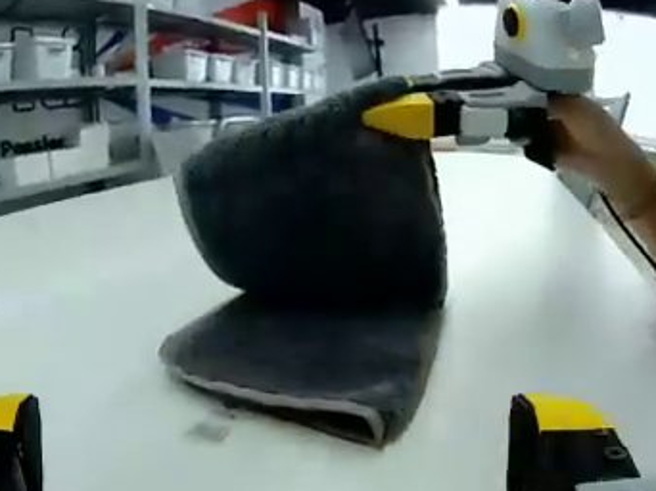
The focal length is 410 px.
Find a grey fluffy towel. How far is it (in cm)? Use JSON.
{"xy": [309, 206], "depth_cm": 29.1}
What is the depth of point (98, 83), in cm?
220.1
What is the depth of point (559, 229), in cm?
51.5
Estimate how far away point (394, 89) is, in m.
0.262
